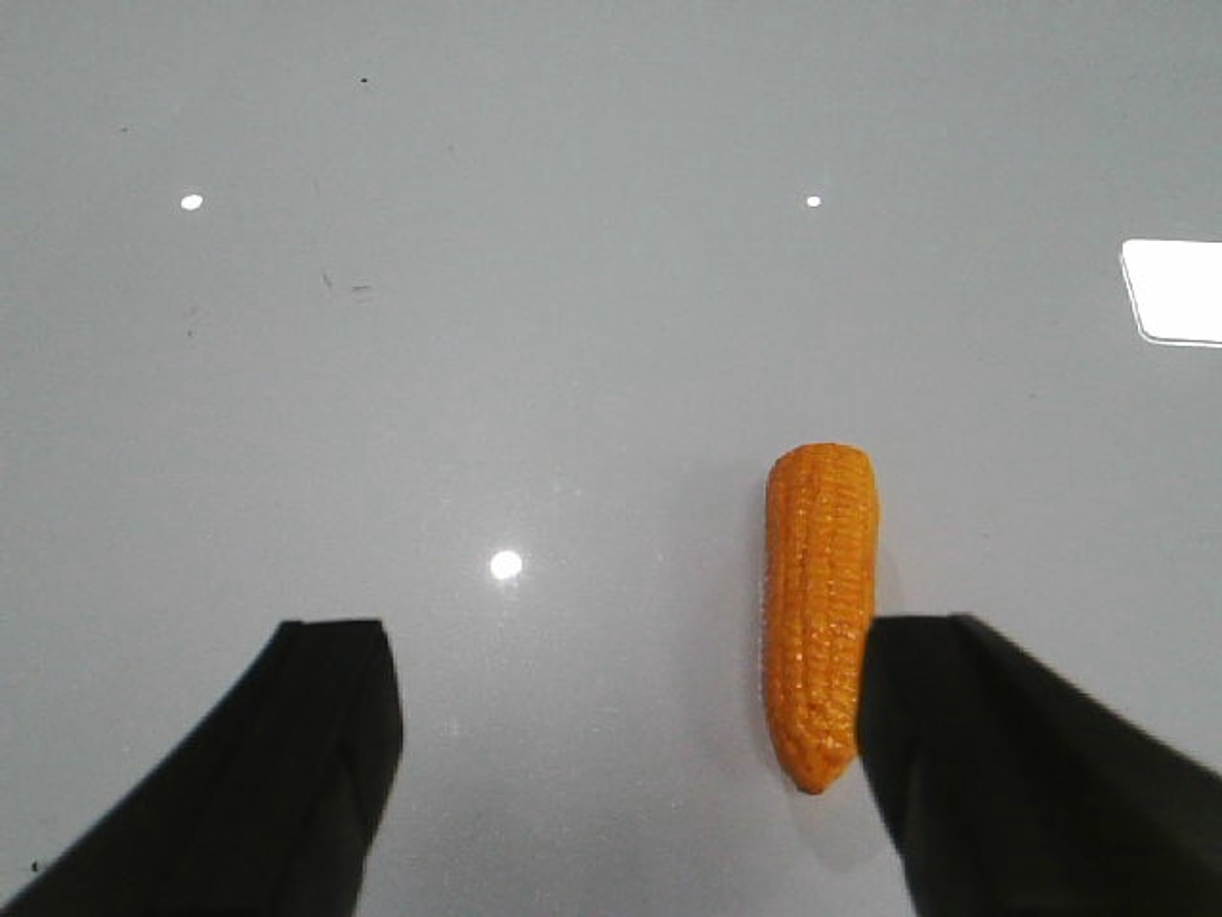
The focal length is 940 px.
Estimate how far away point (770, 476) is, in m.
0.384
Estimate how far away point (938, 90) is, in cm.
59.8
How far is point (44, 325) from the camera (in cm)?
51.5
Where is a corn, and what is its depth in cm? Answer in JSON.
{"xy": [818, 610], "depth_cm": 33.0}
